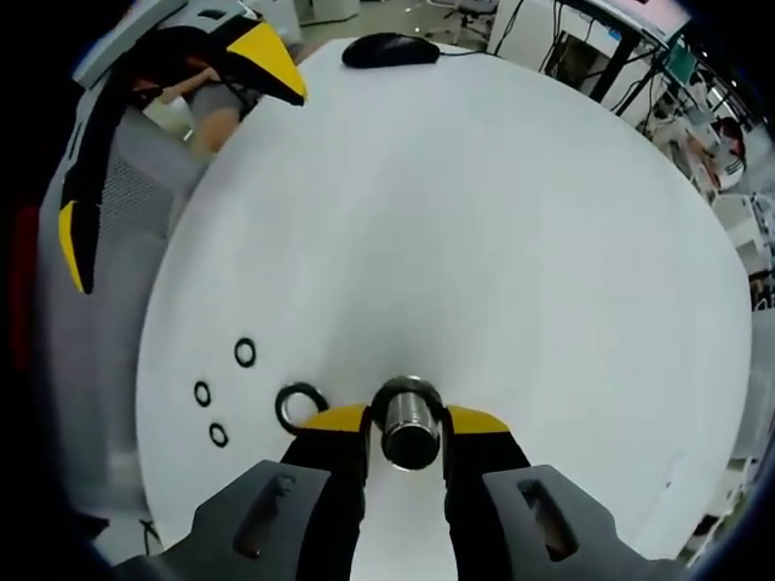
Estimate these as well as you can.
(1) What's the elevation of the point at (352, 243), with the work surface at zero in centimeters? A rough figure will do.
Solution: 0 cm.
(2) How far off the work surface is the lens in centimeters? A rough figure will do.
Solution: 14 cm.
